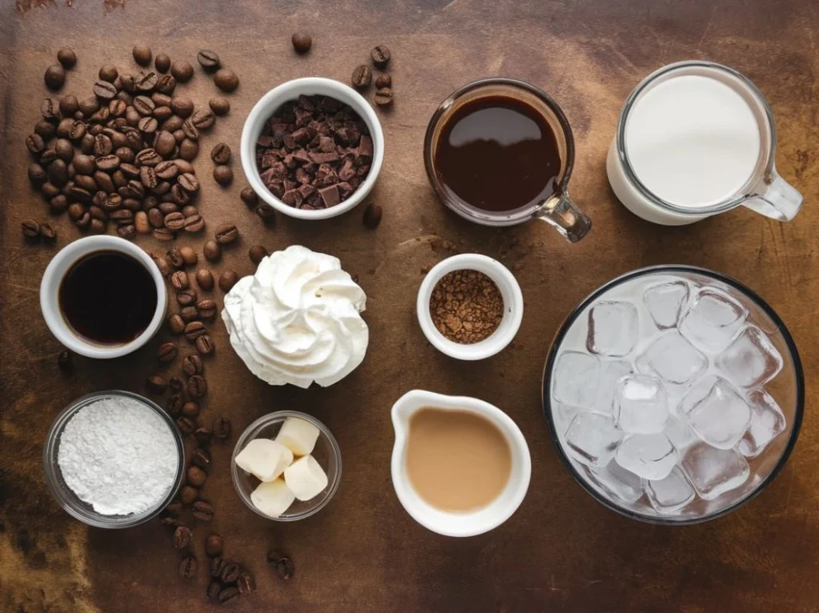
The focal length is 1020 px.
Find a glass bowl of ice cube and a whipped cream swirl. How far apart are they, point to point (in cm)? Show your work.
Glass bowl of ice cube: pixel (673, 394), depth ≈ 50.3 cm
Whipped cream swirl: pixel (297, 318), depth ≈ 48.5 cm
Difference across the image ≈ 18.7 cm
Depth difference = 50.3 - 48.5 = 1.8 cm
Total distance = √(difference across the image² + depth difference²) = √(18.7² + 1.8²) = 18.8 cm
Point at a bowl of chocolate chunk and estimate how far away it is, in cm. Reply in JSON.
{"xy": [313, 147], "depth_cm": 51.0}
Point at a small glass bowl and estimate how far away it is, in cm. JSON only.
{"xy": [72, 498], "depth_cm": 51.4}
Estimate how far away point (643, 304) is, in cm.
49.9
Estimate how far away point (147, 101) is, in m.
0.526
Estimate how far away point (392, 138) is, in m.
0.528
